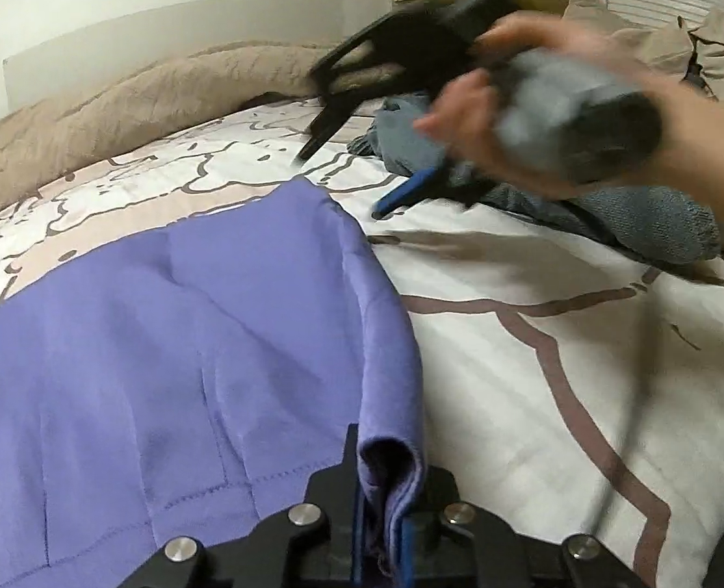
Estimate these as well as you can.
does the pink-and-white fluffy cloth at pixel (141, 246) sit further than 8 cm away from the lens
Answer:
I can't see the pink-and-white fluffy cloth here.
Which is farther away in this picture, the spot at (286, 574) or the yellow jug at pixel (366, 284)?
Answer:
No yellow jug in view, so I can't say.
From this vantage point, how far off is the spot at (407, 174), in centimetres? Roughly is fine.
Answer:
42 cm
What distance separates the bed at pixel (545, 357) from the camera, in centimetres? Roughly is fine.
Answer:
18 cm
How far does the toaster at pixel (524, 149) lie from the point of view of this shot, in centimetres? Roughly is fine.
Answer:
No toaster in view, so I can't say.
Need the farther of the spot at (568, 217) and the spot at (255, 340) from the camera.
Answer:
the spot at (568, 217)
